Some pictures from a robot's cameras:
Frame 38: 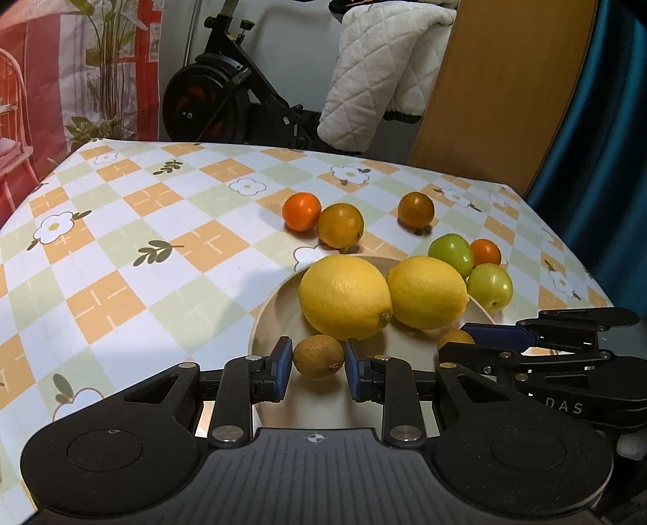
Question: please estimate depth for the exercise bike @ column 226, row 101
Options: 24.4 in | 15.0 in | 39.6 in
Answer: 39.6 in

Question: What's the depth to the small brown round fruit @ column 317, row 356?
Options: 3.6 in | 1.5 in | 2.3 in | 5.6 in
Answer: 5.6 in

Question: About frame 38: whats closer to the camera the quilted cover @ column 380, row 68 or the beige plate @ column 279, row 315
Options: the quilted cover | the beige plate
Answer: the beige plate

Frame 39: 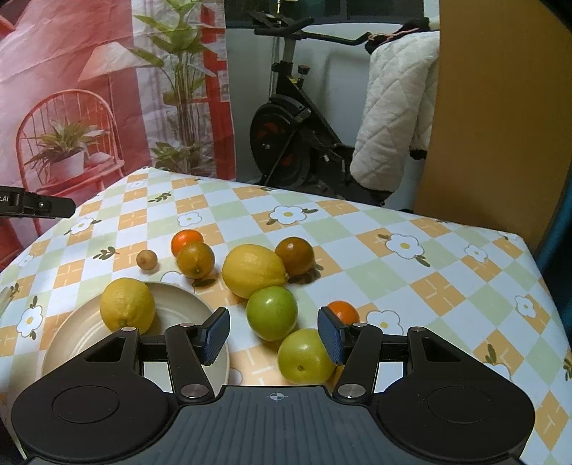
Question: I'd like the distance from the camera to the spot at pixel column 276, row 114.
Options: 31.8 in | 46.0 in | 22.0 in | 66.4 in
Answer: 46.0 in

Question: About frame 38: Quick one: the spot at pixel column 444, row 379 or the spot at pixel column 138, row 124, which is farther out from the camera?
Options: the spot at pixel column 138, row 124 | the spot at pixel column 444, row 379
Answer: the spot at pixel column 138, row 124

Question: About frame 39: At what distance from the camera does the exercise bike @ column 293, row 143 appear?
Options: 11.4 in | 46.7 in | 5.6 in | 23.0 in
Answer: 46.7 in

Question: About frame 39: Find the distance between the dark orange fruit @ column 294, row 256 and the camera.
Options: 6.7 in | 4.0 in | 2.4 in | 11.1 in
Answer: 11.1 in

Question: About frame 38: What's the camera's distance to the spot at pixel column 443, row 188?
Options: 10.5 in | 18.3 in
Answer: 18.3 in

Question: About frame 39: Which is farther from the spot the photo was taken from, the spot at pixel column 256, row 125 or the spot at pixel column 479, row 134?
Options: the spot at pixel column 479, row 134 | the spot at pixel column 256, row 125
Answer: the spot at pixel column 256, row 125

